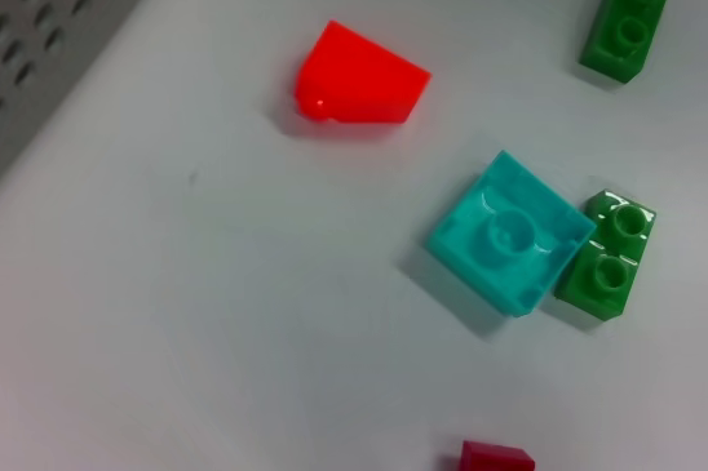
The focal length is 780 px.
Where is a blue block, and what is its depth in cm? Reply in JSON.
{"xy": [512, 235], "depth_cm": 20.9}
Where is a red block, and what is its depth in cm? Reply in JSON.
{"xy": [354, 80], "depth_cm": 20.9}
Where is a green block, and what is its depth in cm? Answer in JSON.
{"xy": [618, 47], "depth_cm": 22.6}
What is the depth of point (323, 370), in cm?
20.1
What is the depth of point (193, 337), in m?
0.200
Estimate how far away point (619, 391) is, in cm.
20.9
